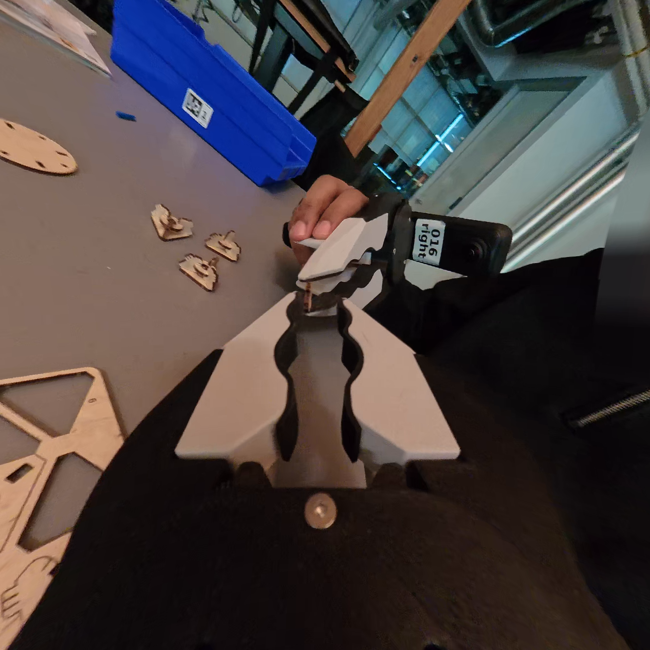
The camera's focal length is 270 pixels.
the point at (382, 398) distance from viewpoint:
7.7 cm
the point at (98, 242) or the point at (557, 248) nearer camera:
The point at (98, 242)
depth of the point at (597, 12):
219.7 cm
